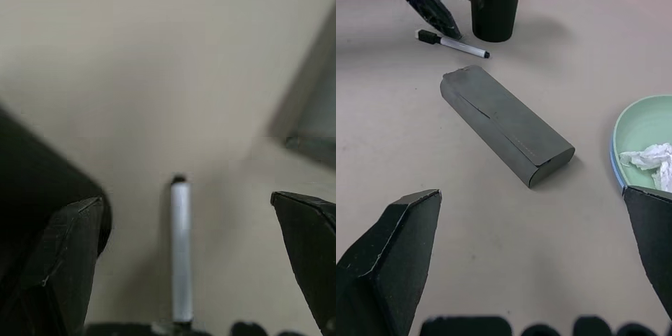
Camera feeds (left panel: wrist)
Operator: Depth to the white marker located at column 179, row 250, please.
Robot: 5.8 inches
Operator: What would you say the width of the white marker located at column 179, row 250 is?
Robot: 0.4 inches
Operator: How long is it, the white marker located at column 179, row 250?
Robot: 3.0 inches
